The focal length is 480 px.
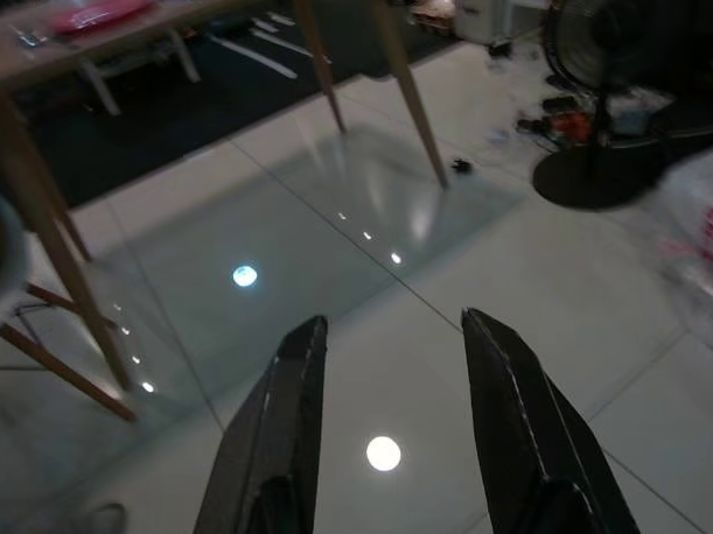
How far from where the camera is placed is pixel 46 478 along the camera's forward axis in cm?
98.0

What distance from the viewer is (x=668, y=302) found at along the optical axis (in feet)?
3.414

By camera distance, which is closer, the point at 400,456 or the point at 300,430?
the point at 300,430

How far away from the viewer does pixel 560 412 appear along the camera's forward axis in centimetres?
7.6

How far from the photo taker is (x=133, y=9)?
2.814 ft

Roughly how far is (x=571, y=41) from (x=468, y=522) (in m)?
1.043

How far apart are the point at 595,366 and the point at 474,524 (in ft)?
1.307

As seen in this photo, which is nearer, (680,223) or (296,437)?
(296,437)

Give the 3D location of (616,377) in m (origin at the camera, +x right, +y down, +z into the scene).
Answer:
(0.510, 0.216, 0.934)

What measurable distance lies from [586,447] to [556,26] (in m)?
1.263

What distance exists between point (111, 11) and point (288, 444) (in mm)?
1024

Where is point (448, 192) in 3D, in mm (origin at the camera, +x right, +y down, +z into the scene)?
(277, -223, 1435)

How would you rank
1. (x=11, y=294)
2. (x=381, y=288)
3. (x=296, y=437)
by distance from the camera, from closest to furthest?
(x=296, y=437) < (x=11, y=294) < (x=381, y=288)

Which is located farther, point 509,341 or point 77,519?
point 77,519

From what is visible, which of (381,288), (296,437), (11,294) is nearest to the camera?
(296,437)

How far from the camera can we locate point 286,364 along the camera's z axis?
9.0 cm

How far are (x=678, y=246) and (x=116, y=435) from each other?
129.0 centimetres

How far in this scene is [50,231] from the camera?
0.935 metres

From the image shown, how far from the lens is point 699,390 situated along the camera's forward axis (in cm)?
89.8

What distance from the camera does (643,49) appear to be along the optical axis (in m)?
1.075

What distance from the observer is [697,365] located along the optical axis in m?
0.932

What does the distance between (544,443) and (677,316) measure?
3.777 feet

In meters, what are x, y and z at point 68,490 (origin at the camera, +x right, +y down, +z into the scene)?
(-0.576, 0.447, 0.952)
